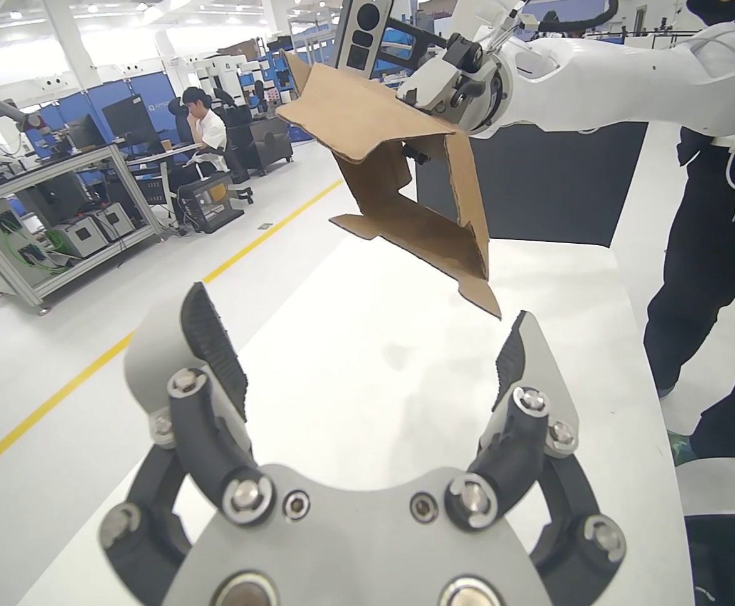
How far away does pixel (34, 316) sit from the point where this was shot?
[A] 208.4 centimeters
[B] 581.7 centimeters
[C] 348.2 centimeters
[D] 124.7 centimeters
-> A
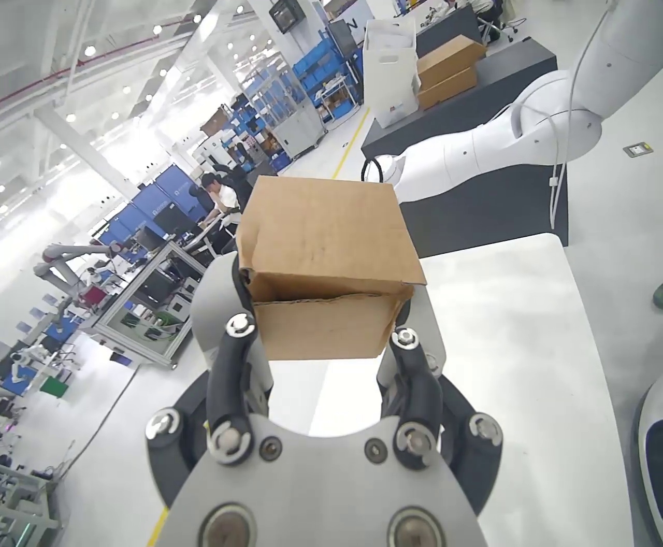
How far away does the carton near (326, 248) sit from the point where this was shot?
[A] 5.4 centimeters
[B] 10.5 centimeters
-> B
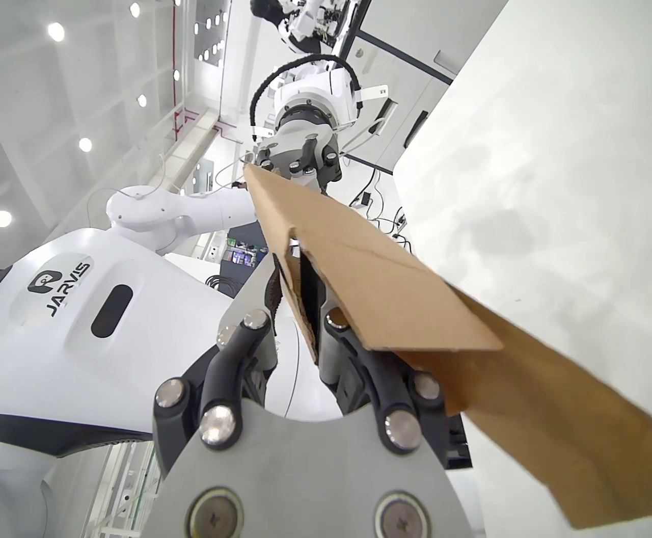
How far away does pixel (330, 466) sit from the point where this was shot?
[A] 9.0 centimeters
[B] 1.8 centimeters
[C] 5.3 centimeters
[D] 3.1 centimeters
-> C
